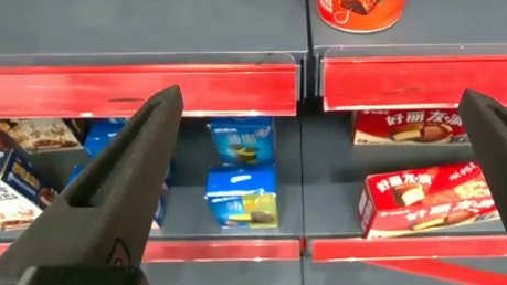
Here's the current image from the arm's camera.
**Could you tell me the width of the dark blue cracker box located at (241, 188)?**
~9.7 cm

